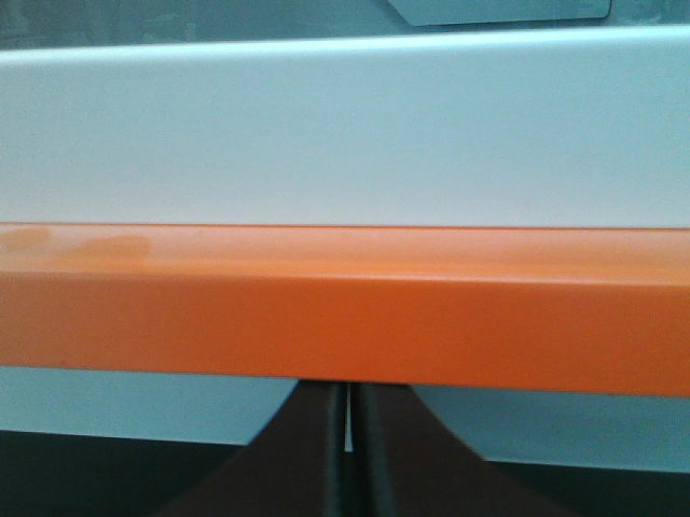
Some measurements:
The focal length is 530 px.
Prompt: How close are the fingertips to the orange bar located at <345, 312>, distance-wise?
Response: 3.8cm

